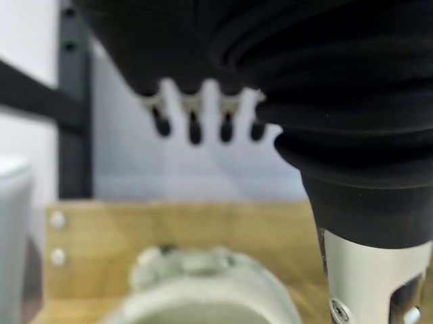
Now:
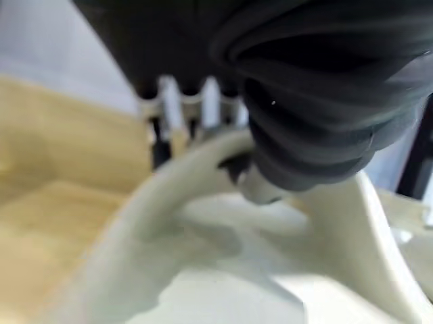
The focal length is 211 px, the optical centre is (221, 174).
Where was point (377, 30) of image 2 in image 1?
on the gripper
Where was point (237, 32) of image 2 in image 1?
on the gripper
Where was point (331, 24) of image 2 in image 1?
on the gripper
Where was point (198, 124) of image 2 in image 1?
on the gripper
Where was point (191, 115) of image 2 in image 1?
on the gripper
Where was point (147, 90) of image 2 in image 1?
on the gripper
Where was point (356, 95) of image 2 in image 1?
on the gripper
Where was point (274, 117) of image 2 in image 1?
on the gripper
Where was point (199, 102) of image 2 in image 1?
on the gripper
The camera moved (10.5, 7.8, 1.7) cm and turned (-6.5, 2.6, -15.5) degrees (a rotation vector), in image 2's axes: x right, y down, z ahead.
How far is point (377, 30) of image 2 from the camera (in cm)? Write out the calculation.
In image 1: it moves with the camera, so can't triangulate
Estimated depth ≈ 4.8 cm
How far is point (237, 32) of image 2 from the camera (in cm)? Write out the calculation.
In image 1: it moves with the camera, so can't triangulate
Estimated depth ≈ 6.1 cm
